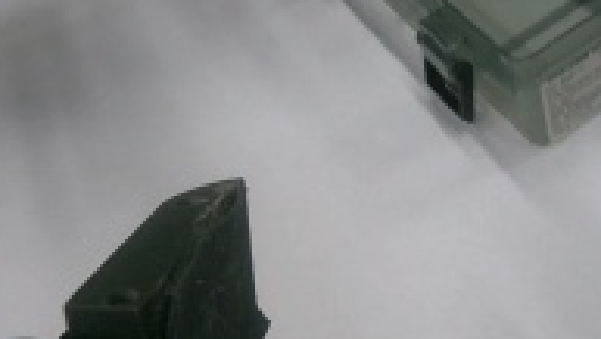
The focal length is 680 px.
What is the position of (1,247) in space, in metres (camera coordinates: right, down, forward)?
(-0.120, 0.033, 0.300)

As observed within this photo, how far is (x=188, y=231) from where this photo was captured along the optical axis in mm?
87

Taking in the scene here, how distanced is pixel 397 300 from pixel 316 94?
0.339 feet

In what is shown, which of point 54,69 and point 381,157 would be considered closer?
point 381,157

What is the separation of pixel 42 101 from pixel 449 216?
22.8 centimetres

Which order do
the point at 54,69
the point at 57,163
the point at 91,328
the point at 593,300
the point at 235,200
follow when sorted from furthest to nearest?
the point at 54,69
the point at 57,163
the point at 593,300
the point at 235,200
the point at 91,328

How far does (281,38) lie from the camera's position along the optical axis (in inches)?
12.12

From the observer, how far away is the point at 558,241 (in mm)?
191

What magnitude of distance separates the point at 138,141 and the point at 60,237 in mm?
51

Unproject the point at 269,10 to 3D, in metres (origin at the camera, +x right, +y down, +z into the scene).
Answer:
(-0.012, -0.072, 0.325)

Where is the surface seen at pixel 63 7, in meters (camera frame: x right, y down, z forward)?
(-0.126, -0.087, 0.408)

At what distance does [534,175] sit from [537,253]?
0.096 ft

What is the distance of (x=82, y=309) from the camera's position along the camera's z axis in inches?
2.86

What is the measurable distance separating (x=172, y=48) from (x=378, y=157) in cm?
14.0

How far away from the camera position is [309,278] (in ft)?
0.726

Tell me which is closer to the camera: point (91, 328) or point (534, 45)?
point (91, 328)

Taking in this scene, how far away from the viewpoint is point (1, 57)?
40.2 cm

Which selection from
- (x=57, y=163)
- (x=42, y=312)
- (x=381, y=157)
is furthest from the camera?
(x=57, y=163)

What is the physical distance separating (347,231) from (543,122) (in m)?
0.073

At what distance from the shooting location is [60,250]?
0.282 m

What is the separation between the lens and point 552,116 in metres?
0.204

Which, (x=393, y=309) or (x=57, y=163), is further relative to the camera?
(x=57, y=163)

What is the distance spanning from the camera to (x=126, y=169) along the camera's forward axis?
0.974ft
